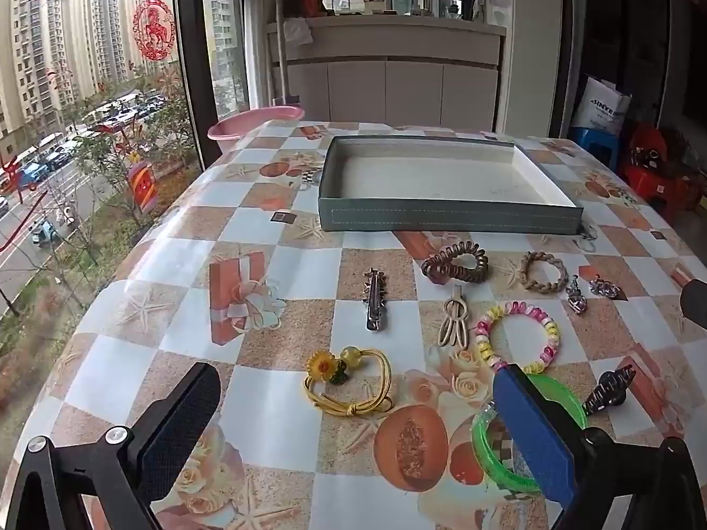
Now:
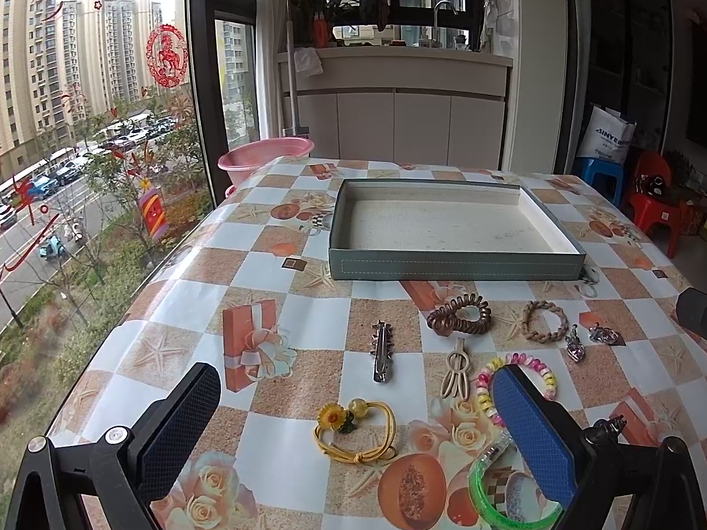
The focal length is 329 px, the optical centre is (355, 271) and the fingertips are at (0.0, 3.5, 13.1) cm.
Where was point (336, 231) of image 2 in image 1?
[326, 183]
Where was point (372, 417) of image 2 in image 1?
[366, 366]
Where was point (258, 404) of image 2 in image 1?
[245, 357]
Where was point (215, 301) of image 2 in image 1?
[202, 256]
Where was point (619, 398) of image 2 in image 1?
[624, 352]
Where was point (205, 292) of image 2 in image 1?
[192, 248]
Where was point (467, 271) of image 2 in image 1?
[462, 221]
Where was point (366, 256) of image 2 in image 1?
[357, 205]
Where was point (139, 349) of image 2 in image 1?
[124, 308]
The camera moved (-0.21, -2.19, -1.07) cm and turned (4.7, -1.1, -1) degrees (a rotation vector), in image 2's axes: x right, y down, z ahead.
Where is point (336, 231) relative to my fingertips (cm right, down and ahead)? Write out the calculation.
In image 1: (326, 183)
Lens distortion: too large to triangulate
Depth by eye: about 37.4 cm
Right of the camera = (x - centre x) * depth / focal length = (336 - 355) * 37.4 / 329 = -2.2 cm
Down from the camera = (y - centre y) * depth / focal length = (231 - 271) * 37.4 / 329 = -4.5 cm
Offset = (right, down, depth) - fingertips = (-2.2, -4.5, 37.4) - (0.0, 3.5, 13.1) = (-2.2, -8.0, 24.3) cm
Would the fingertips close on that exact spot? no
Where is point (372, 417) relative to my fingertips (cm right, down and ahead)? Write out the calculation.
In image 1: (366, 366)
Lens distortion: too large to triangulate
Depth by eye: about 21.1 cm
Right of the camera: about 1.2 cm
Down from the camera: about 10.0 cm
Offset = (right, down, depth) - fingertips = (1.2, 10.0, 21.1) - (0.0, 3.5, 13.1) = (1.2, 6.5, 8.0) cm
Would the fingertips close on that exact spot? no
